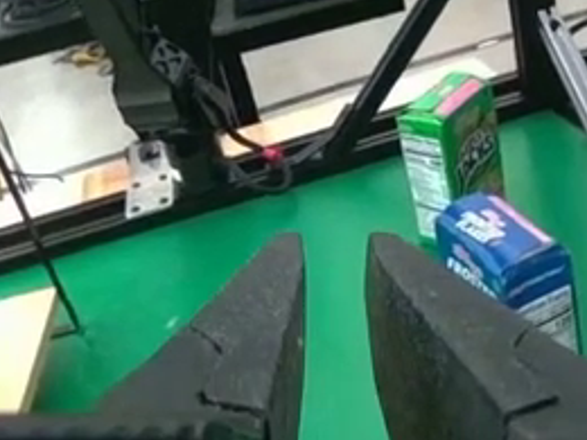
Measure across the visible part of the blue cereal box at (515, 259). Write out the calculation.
True size ~ 8.1 cm
Endpoints: (443, 212), (573, 298)
Apparent size = sqrt((573 - 443)**2 + (298 - 212)**2) = 156 px
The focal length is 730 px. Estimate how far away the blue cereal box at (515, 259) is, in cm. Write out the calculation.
Distance = focal length * true size / apparent size = 730 * 8.1 / 156 = 37.9 cm
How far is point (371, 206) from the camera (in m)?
0.67
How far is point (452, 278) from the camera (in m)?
0.09
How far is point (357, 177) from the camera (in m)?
0.73
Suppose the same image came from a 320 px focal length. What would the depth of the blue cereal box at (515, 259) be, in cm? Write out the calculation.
Distance = focal length * true size / apparent size = 320 * 8.1 / 156 = 16.6 cm
